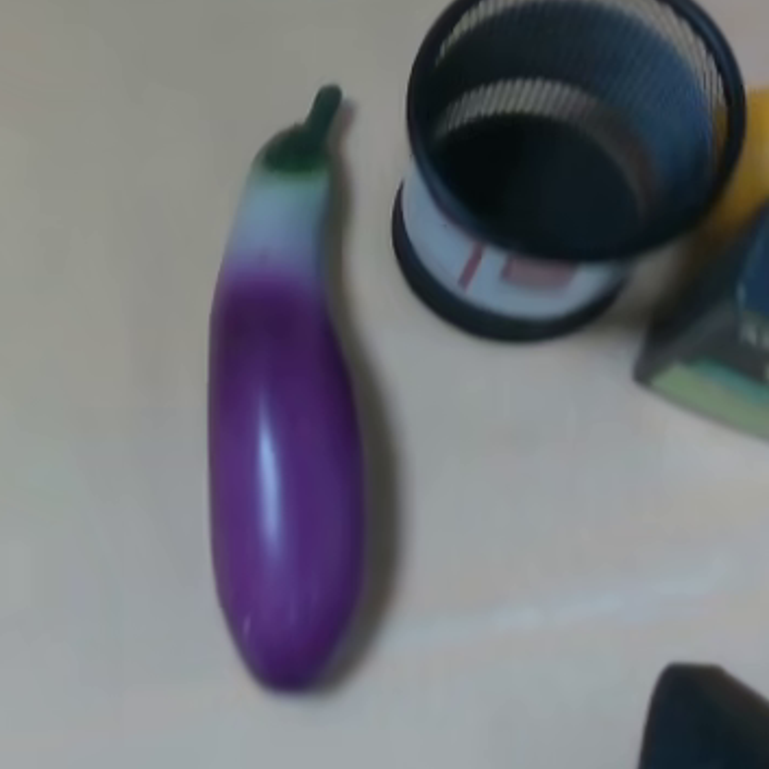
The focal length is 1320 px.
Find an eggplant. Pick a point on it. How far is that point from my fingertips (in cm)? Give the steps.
Where the fingertips would meet: at (250, 763), depth ≈ 12.4 cm
Eggplant: at (284, 456), depth ≈ 39.5 cm
Forward = object depth - fingertip depth = 39.5 - 12.4 = 27.1 cm
Right of the fingertips ≈ 1.7 cm
Down from the fingertips ≈ -2.6 cm
Distance = √(forward² + right² + down²) = √(27.1² + 1.7² + (-2.6)²) = 27.3 cm
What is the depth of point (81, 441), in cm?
43.5
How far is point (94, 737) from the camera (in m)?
0.402
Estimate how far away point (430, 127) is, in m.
0.401
